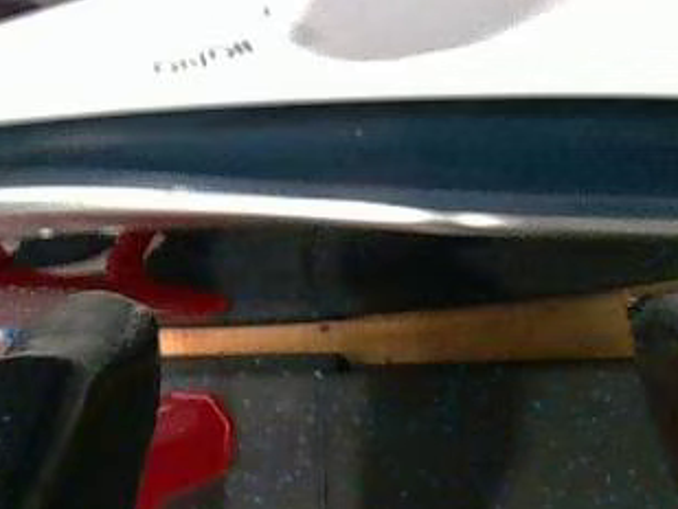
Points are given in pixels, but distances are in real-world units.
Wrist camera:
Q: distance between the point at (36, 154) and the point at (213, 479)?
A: approx 61.7 cm
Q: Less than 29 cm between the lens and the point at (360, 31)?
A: Yes.
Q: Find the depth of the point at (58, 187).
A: Estimated at 16.6 cm.
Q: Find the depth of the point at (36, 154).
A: Somewhere near 16.6 cm.
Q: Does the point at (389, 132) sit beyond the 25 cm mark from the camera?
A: No.
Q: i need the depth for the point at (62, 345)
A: It's roughly 7.7 cm from the lens.
